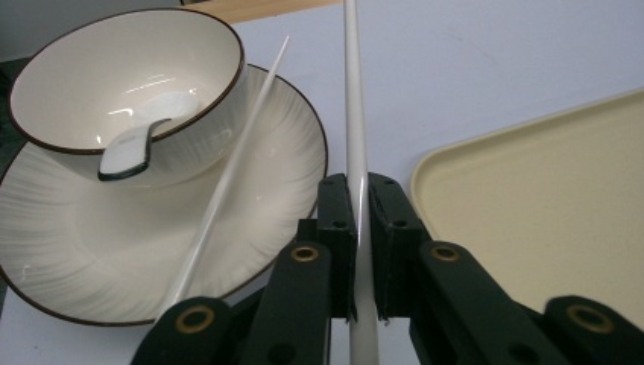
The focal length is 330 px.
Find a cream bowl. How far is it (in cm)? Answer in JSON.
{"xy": [148, 53], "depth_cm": 20.6}
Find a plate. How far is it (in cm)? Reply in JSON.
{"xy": [97, 238], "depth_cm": 18.6}
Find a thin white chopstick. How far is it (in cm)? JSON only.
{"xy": [228, 171], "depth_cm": 20.8}
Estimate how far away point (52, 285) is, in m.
0.158
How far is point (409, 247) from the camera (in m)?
0.075
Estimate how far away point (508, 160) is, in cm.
22.0
